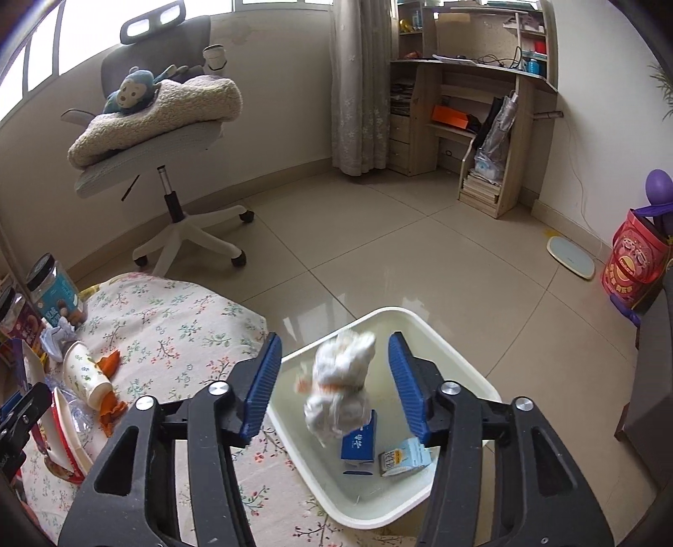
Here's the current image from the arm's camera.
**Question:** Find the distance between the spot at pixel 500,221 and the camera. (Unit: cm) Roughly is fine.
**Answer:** 103 centimetres

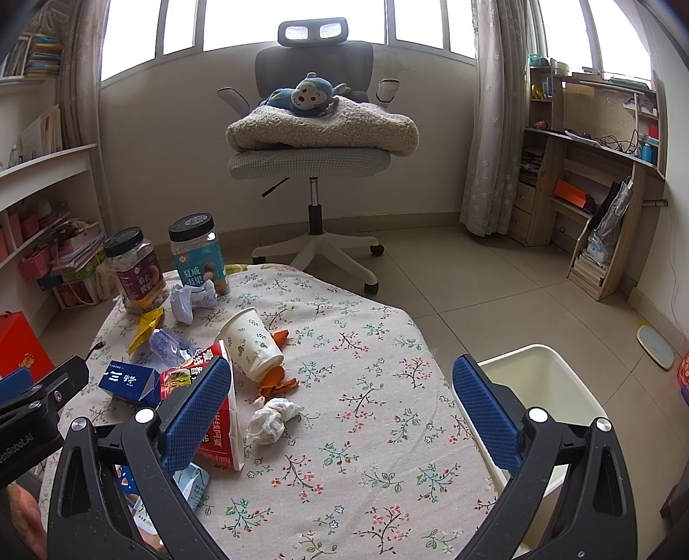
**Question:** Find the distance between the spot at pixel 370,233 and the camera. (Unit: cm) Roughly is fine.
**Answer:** 148 centimetres

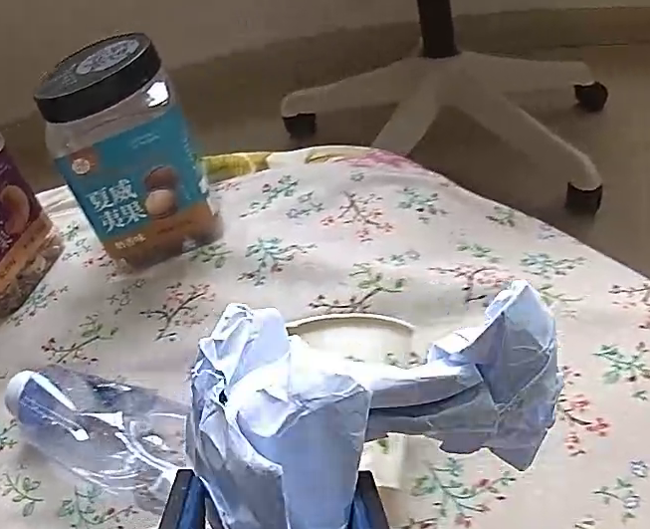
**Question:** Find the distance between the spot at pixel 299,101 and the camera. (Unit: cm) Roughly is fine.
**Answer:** 106 centimetres

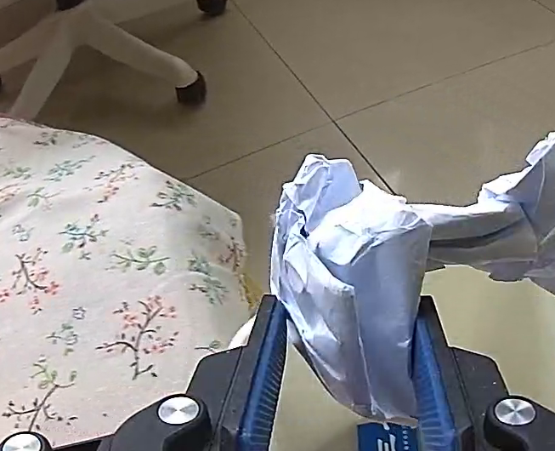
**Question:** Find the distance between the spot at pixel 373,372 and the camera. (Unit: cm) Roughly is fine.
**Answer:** 11 centimetres

